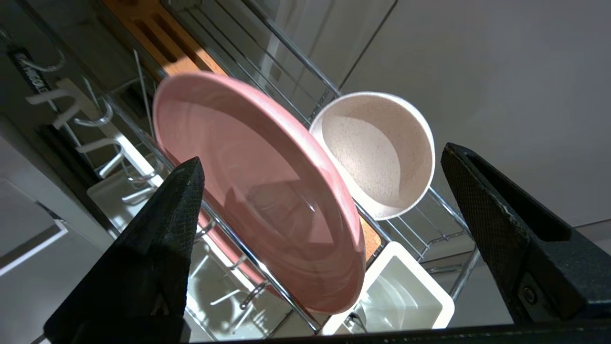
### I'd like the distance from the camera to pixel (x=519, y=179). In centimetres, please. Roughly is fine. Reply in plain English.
In this image, the depth of pixel (x=519, y=179) is roughly 38 cm.

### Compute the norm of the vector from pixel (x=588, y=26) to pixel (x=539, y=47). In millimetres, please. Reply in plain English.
The Euclidean distance from pixel (x=588, y=26) to pixel (x=539, y=47) measures 34 mm.

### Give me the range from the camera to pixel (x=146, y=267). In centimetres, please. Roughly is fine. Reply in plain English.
Pixel (x=146, y=267) has a depth from the camera of 8 cm.

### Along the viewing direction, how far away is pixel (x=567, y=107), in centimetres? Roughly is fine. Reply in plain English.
Measured from the camera, pixel (x=567, y=107) is 30 cm away.

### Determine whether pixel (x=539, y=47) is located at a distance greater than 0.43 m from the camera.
no

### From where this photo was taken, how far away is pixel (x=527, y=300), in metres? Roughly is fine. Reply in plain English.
From the viewpoint of this photo, pixel (x=527, y=300) is 0.08 m away.

